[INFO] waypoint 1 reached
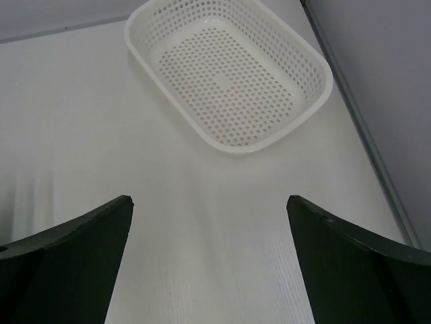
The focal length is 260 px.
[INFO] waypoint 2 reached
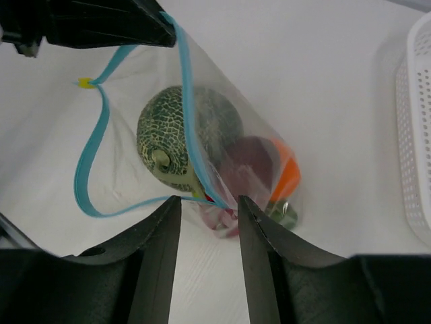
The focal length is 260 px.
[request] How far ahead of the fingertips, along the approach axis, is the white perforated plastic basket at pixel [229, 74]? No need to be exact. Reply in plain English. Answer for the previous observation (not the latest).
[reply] It's 39 centimetres.
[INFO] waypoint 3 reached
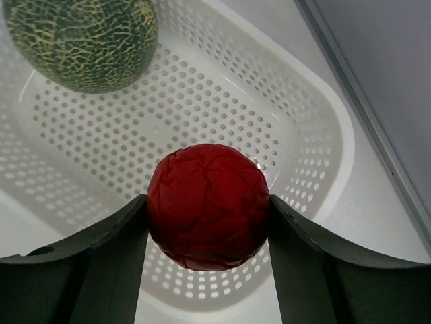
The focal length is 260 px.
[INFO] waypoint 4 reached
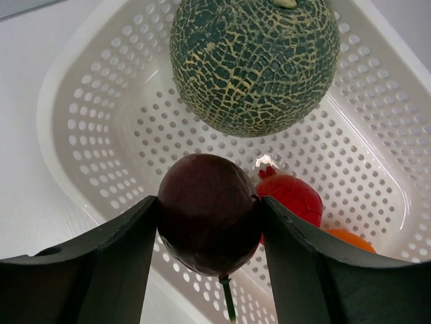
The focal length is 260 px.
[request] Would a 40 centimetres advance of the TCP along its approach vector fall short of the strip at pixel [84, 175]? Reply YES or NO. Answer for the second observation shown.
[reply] NO.
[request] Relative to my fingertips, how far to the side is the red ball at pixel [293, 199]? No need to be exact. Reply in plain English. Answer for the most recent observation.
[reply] It's 7 centimetres right.
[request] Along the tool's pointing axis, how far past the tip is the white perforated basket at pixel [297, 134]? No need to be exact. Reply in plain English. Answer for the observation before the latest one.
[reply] Around 13 centimetres forward.
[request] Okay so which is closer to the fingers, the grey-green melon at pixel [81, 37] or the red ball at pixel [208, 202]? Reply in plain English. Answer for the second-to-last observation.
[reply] Should be the red ball.
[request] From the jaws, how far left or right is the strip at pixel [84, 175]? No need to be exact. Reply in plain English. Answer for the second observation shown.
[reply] 22 centimetres left.
